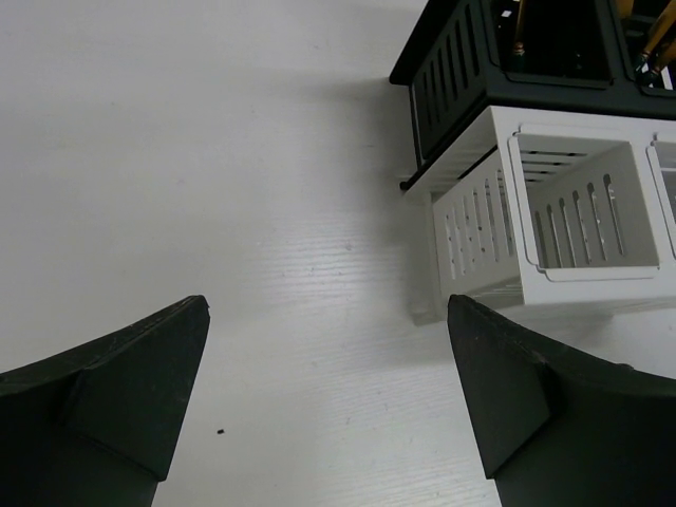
(1) Say how far point (255,477) is from the white caddy at pixel (481,222). I need it in centimetres. Just the number.
Solution: 21.6
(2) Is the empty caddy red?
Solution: No, it's white.
(3) Work out how far point (411,462) is from point (115,255). I need it in centimetres. Just the number.
Solution: 25.0
(4) What's the z-distance of point (115,255) from the camera in centimetres? Just the number.
Solution: 27.8
(5) Along the viewing direction, how far away is the white caddy at pixel (481,222) in centimetres? Just the number.
Solution: 24.8
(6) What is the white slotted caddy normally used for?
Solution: Holding utensils or small items
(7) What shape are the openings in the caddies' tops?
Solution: Rectangular with rounded corners
